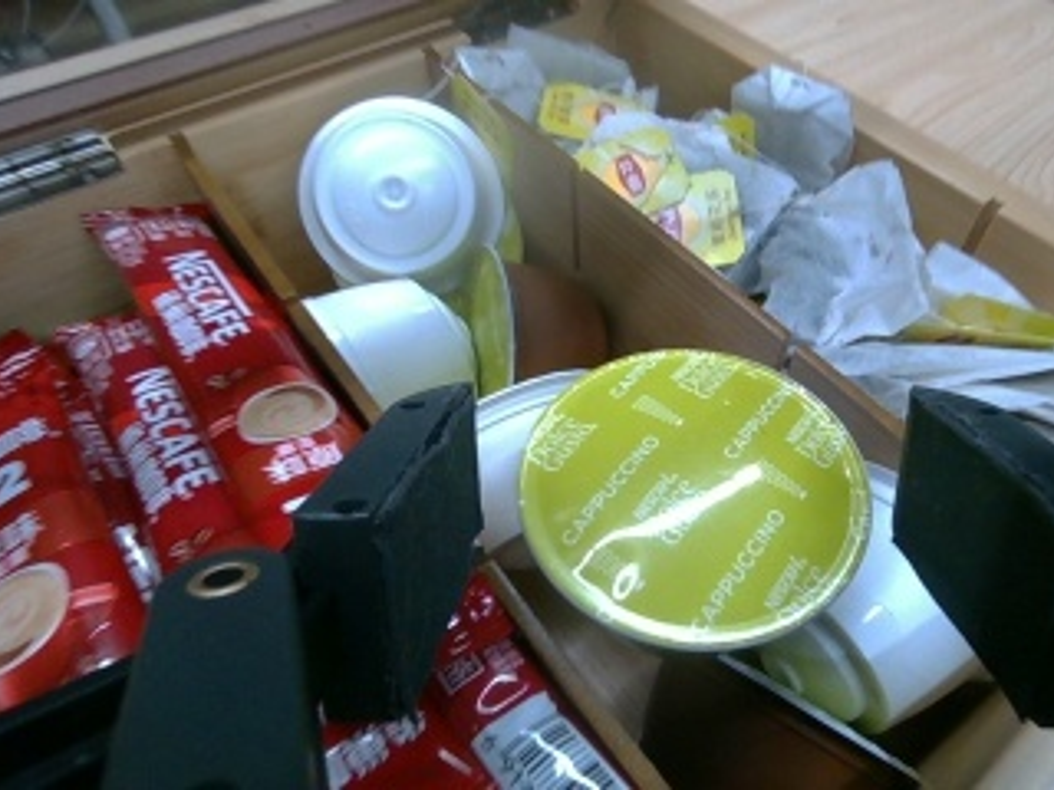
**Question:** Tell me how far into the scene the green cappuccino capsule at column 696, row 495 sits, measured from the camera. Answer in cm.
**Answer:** 10.5

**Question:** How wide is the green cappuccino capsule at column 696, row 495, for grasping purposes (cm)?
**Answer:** 5.1

